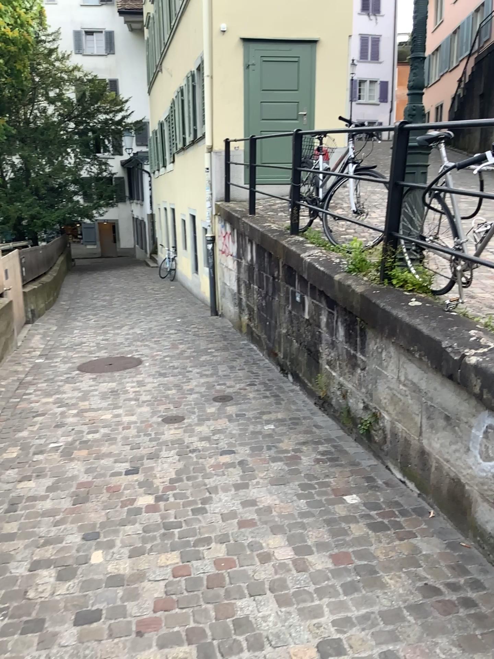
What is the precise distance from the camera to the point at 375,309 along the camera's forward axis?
328 cm

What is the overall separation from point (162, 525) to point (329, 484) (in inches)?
39.7

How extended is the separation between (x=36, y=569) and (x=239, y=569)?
95 cm

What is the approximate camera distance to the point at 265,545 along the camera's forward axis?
263cm

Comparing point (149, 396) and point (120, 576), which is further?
point (149, 396)

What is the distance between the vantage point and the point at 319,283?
13.5ft

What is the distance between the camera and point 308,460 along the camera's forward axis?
3555 mm

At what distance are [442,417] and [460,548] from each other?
0.61 m

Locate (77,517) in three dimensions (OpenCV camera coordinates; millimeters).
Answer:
(-918, 1061, 2975)

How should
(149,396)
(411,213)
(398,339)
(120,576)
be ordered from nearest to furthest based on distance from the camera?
(120,576), (398,339), (411,213), (149,396)

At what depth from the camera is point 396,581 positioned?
7.62 feet

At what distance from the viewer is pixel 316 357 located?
464 cm

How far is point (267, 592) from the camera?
7.55 ft

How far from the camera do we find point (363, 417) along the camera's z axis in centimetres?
376

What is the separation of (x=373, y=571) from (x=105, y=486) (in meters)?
1.68

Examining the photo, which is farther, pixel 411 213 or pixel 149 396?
pixel 149 396

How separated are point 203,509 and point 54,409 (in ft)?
7.60

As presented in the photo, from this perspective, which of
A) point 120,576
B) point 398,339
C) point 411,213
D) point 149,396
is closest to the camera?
point 120,576

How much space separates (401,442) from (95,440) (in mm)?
2196

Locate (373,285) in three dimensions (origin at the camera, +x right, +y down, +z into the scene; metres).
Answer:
(0.82, -0.23, 3.52)

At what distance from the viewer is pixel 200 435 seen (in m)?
4.05

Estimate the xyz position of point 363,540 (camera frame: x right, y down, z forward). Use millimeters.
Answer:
(564, 1053, 2639)
